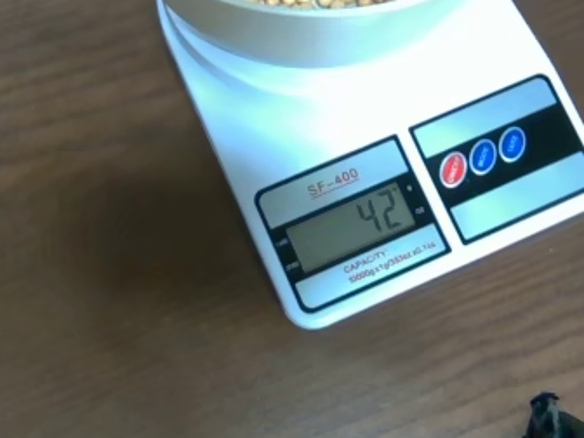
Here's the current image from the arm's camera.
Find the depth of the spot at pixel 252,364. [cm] ~23.7cm
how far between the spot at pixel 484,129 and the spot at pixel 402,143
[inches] ~1.4in
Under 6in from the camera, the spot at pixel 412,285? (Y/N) N
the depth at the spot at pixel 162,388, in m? ~0.233m
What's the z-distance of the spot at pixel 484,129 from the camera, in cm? ~25.0cm
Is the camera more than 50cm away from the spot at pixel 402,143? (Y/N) N
